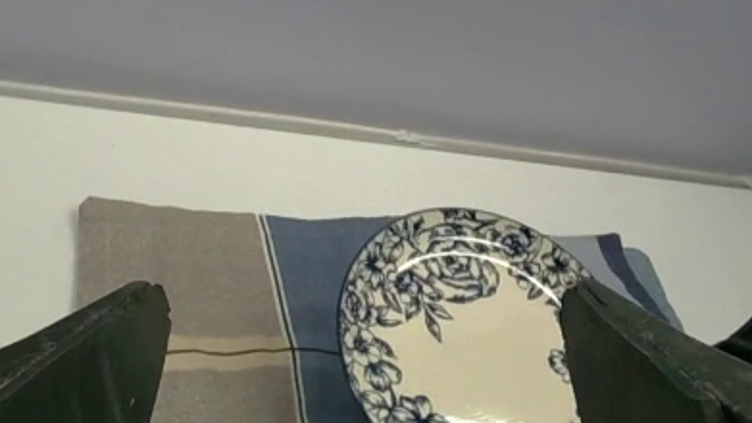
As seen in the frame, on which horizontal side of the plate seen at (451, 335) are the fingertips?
left
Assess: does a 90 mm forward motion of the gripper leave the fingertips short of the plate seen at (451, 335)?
Yes
